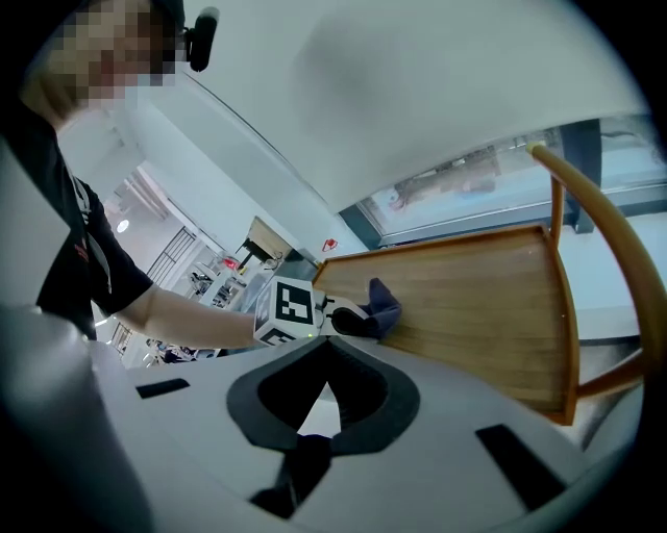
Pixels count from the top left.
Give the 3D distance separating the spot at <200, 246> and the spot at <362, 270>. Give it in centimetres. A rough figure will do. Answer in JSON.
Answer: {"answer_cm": 726}
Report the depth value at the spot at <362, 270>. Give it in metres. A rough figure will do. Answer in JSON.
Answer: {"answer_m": 0.46}
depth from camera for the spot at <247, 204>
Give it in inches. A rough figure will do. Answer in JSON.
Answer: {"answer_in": 23}
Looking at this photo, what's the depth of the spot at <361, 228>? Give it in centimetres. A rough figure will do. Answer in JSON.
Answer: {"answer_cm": 82}
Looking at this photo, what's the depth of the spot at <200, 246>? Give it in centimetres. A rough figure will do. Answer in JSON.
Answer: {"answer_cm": 527}
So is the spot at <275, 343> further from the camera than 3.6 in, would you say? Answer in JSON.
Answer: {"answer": true}
